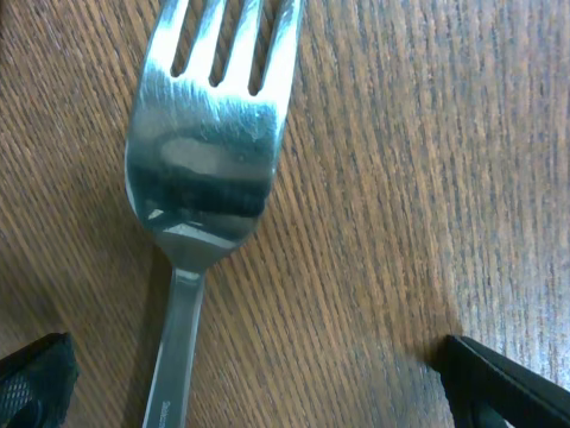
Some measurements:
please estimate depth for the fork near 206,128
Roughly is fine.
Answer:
approx. 3 in
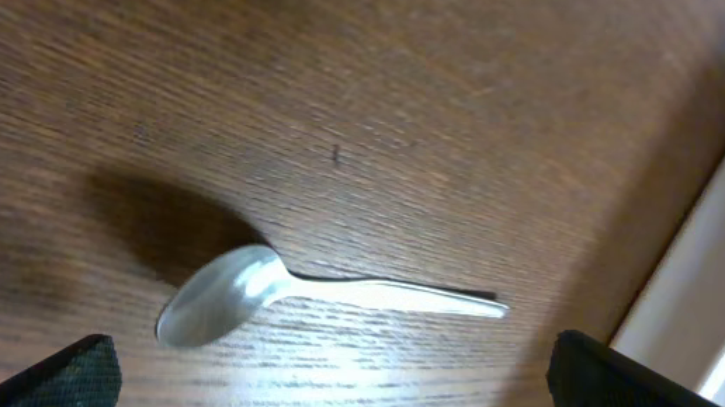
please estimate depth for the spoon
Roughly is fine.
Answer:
approx. 4 in
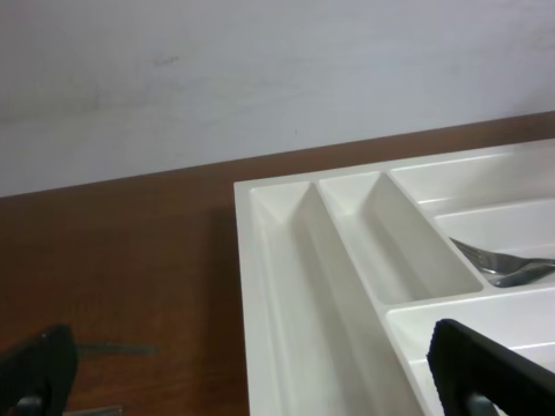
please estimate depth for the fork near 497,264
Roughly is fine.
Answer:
approx. 13 in
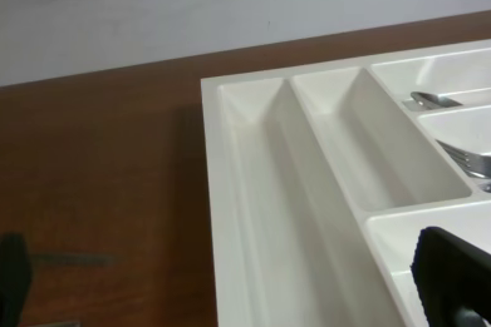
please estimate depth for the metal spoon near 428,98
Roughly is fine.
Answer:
approx. 17 in
